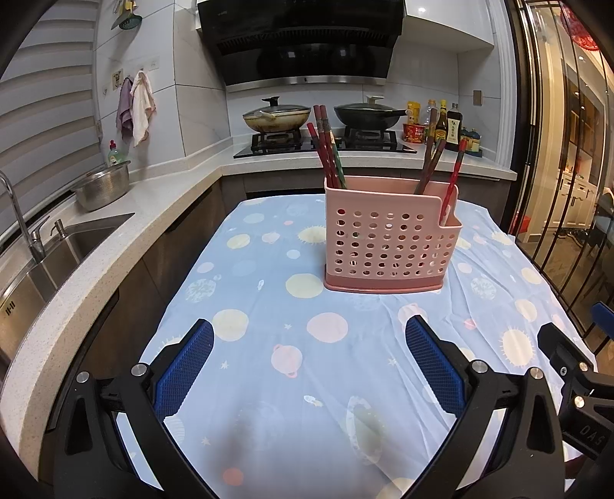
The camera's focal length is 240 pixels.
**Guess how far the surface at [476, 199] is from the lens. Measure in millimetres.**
Somewhere near 848 millimetres.

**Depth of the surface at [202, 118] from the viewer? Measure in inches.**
Around 34.2 inches.

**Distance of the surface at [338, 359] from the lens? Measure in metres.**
It's about 0.236 metres away.

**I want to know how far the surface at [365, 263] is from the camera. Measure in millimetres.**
Roughly 300 millimetres from the viewpoint.

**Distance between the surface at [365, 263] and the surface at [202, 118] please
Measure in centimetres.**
Just about 99.8 centimetres.

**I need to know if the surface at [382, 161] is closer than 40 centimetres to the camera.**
no

